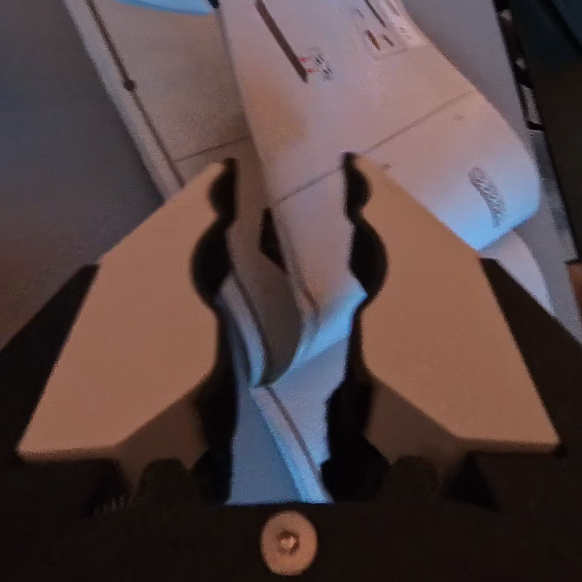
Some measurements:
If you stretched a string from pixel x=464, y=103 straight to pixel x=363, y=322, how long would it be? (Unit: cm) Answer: roughly 20.8 cm
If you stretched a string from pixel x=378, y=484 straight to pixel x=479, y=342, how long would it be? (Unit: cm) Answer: roughly 13.9 cm
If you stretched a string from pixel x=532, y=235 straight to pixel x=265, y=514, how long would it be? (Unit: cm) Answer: roughly 28.1 cm
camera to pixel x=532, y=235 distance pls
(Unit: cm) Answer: roughly 28.9 cm
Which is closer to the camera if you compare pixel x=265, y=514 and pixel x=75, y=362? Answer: pixel x=265, y=514
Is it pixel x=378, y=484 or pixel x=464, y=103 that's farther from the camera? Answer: pixel x=464, y=103
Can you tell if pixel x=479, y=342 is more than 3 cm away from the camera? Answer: yes
